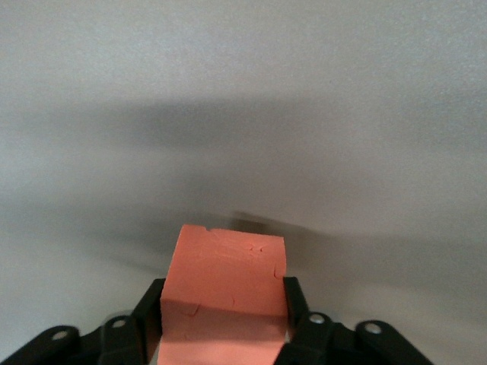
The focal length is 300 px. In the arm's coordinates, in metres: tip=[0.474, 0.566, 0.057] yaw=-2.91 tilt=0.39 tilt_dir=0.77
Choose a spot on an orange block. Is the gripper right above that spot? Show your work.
Orange block: at (224, 308)
Going straight down, the gripper lands at: (226, 290)
Gap right in the image ≈ 0.010 m
Gap up in the image ≈ 0.011 m, after correcting for the viewing angle (in raw pixels, the point is below the landing spot)
Image right, in the arm's axes = (cos(yaw), sin(yaw)) = (cos(-2.91), sin(-2.91)) = (-0.973, -0.230)
Image up, in the arm's axes = (-sin(yaw), cos(yaw)) = (0.230, -0.973)
Move = gap right · image right + gap up · image up = 0.010 · (-0.973, -0.230) + 0.011 · (0.230, -0.973) = (-0.007, -0.013) m
New position = tip + move = (0.474, 0.566) + (-0.007, -0.013) = (0.467, 0.553) m
Distance to move = √((-0.007)² + (-0.013)²) = 0.015 m
Lined up (within 0.02 m)? 0.015 < 0.02, so yes
